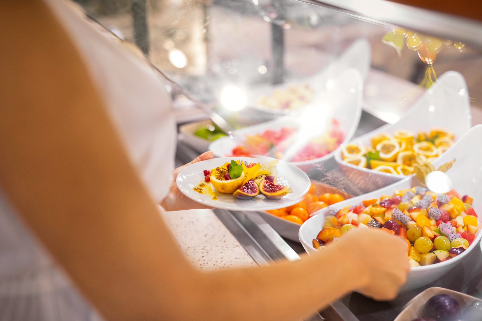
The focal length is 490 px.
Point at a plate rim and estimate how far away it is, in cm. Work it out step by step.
Position in the image: (244, 208)
Edges: (179, 190), (310, 185)
Apparent size = sqrt((310 - 179)**2 + (190 - 185)**2) = 131 px
Actual size ~ 19.9 cm
Distance = focal length * actual size / apparent size = 490 * 19.9 / 131 = 74.4 cm
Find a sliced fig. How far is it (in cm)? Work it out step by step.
Position in the image: (273, 189)
Edges: (259, 186), (290, 192)
Apparent size = sqrt((290 - 259)**2 + (192 - 186)**2) = 32 px
Actual size ~ 4.8 cm
Distance = focal length * actual size / apparent size = 490 * 4.8 / 32 = 73.5 cm
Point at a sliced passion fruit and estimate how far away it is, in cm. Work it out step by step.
Position in the image: (226, 183)
Edges: (211, 182), (242, 184)
Apparent size = sqrt((242 - 211)**2 + (184 - 182)**2) = 31 px
Actual size ~ 4.8 cm
Distance = focal length * actual size / apparent size = 490 * 4.8 / 31 = 75.9 cm
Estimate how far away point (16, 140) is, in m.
0.460
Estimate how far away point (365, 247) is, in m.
0.580
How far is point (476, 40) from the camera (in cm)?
53.0
